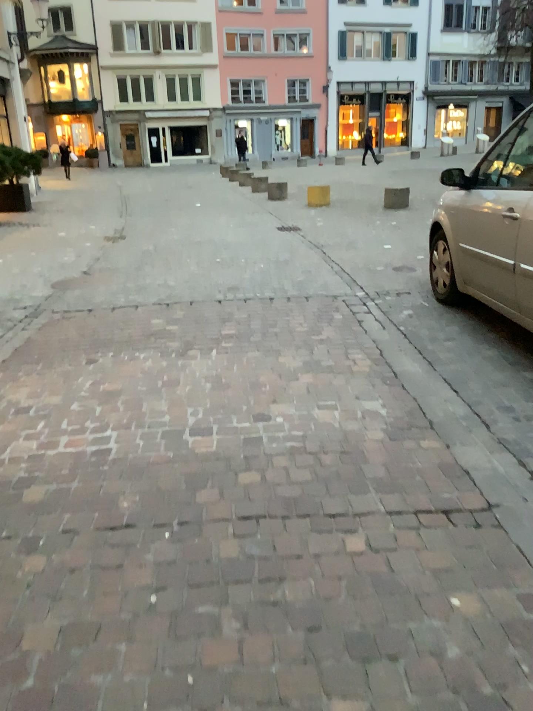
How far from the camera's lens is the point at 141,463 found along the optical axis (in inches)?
102

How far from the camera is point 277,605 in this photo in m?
1.74

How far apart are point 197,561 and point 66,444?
3.81 ft

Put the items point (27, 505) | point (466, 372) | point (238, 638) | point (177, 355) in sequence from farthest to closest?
point (177, 355) > point (466, 372) > point (27, 505) > point (238, 638)

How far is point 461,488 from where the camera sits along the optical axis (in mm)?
2336

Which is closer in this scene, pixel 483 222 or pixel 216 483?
pixel 216 483

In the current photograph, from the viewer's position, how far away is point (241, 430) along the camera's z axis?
2873 mm

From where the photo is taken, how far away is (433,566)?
189 cm

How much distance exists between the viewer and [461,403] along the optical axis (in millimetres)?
3121

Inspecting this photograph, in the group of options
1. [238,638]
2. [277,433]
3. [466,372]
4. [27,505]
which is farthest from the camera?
[466,372]

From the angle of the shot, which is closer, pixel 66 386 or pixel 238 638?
pixel 238 638

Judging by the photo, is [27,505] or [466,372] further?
[466,372]

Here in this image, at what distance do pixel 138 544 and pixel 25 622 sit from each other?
43cm

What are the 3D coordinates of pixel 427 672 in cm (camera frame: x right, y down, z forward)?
(41, 82, 150)

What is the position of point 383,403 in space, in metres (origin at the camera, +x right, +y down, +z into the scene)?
(0.63, 0.29, 3.15)

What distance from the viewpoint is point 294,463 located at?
100.0 inches

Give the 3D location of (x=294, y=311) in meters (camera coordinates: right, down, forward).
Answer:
(0.24, -0.30, 4.88)

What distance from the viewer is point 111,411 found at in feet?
10.4

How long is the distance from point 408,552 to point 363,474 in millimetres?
511

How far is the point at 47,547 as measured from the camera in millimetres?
2064

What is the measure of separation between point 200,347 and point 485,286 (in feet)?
6.47

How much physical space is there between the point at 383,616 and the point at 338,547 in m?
0.34

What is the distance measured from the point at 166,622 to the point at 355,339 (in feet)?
9.17
